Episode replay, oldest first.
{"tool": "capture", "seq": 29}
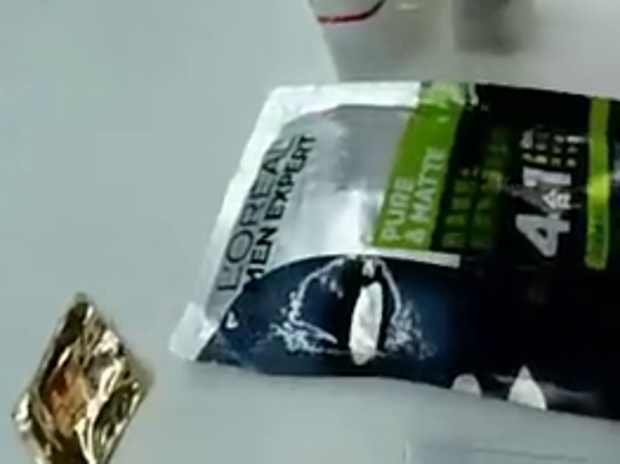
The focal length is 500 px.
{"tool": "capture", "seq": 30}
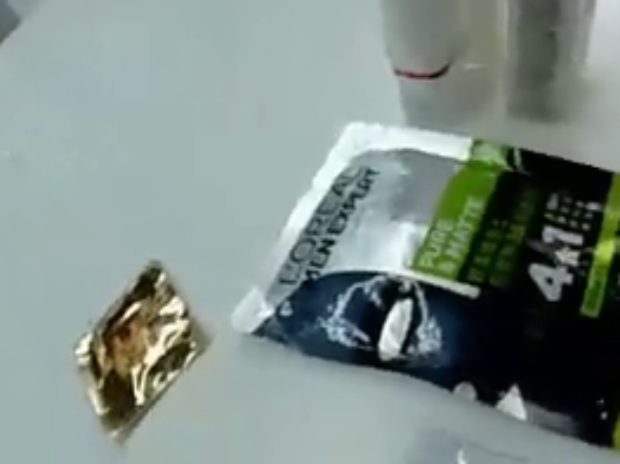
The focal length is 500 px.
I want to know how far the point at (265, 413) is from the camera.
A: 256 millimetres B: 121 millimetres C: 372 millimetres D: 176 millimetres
D: 176 millimetres
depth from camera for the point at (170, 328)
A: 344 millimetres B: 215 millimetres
B: 215 millimetres
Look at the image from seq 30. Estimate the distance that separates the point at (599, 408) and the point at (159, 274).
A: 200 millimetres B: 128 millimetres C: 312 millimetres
A: 200 millimetres
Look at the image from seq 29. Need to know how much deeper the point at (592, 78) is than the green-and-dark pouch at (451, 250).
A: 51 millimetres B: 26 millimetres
B: 26 millimetres
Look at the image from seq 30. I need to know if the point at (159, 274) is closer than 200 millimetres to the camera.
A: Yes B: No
B: No
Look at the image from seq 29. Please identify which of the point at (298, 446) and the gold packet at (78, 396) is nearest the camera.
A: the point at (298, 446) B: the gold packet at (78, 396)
A: the point at (298, 446)
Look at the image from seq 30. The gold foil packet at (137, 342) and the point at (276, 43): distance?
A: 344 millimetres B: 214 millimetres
B: 214 millimetres
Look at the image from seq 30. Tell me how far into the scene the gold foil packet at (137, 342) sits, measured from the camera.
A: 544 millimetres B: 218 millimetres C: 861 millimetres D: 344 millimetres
B: 218 millimetres
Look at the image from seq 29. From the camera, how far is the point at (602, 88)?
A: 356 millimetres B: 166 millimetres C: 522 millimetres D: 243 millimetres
B: 166 millimetres
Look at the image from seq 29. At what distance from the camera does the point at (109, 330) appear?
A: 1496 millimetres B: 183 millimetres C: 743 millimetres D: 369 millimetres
B: 183 millimetres
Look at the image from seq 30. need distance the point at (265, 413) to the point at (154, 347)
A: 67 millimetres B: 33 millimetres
A: 67 millimetres
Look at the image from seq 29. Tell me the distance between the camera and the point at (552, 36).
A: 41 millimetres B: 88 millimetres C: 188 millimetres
C: 188 millimetres
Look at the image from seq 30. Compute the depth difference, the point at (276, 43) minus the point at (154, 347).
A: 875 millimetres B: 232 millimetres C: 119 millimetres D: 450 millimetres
C: 119 millimetres
